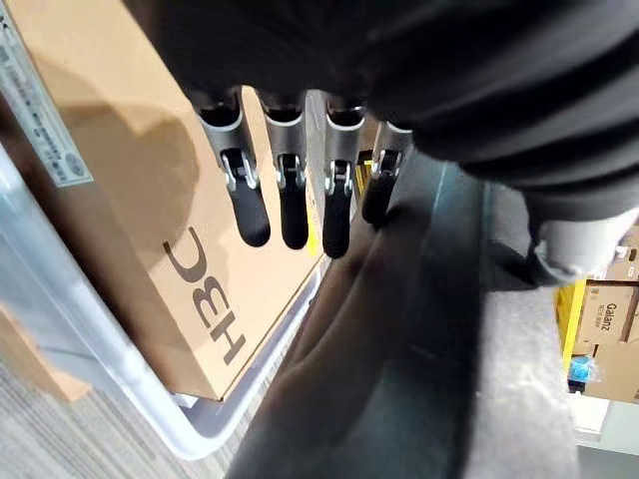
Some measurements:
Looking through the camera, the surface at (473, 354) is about 9 cm away.
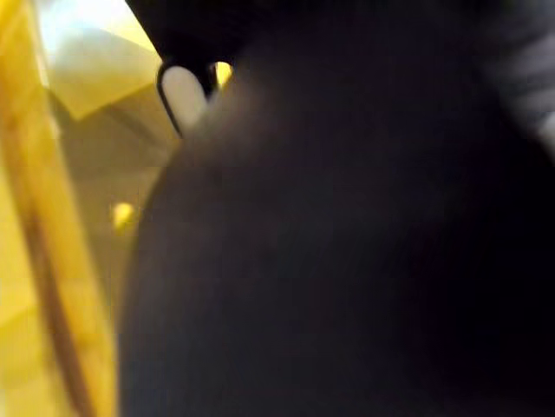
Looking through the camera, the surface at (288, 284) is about 6 cm away.
